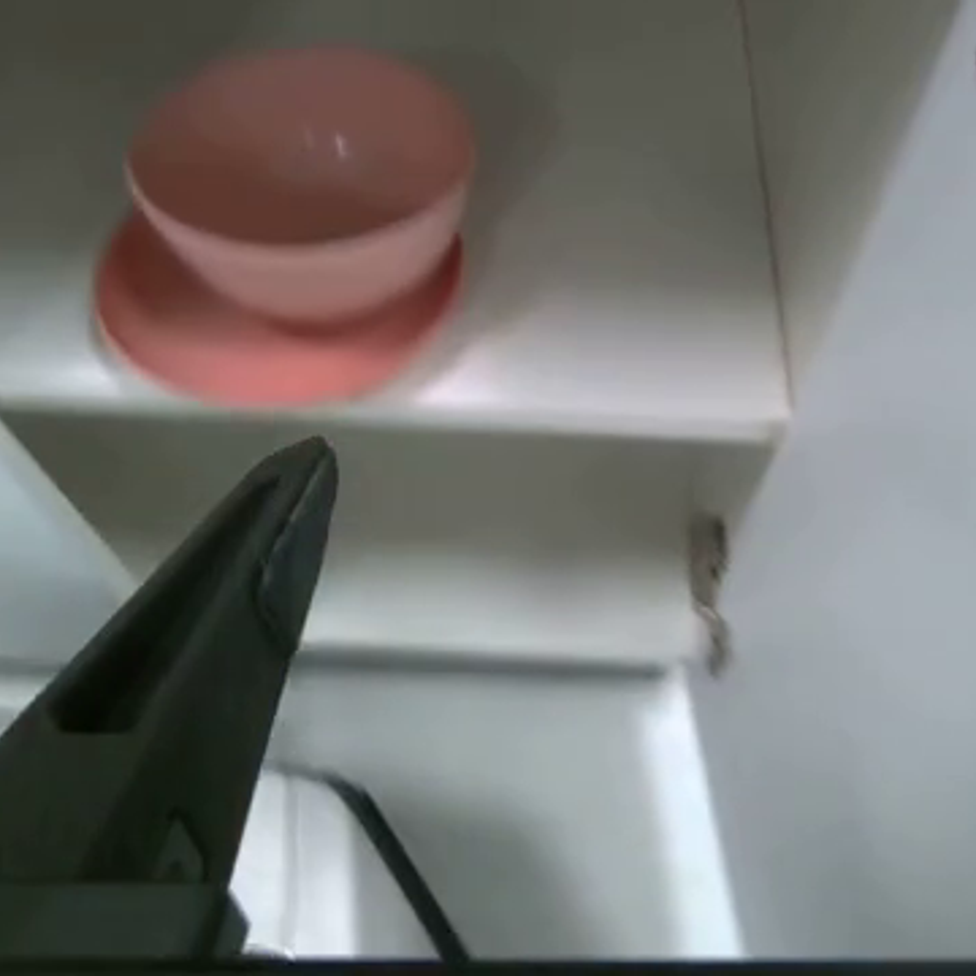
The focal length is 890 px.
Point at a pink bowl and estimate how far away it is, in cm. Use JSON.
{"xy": [305, 158], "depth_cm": 43.0}
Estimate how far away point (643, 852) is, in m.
0.71
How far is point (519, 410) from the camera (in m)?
0.41
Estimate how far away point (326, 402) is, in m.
0.39
